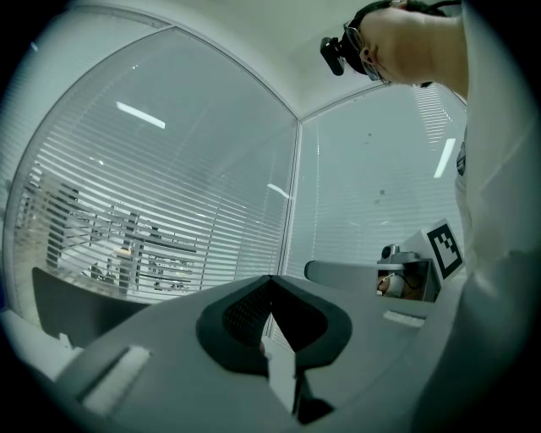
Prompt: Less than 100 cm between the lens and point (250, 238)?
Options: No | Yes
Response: Yes

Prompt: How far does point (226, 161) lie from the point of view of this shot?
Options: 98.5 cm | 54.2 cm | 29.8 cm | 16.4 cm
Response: 54.2 cm

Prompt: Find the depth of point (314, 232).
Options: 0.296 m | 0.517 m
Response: 0.517 m

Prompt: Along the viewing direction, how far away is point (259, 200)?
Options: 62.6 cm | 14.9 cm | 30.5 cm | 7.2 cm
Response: 62.6 cm

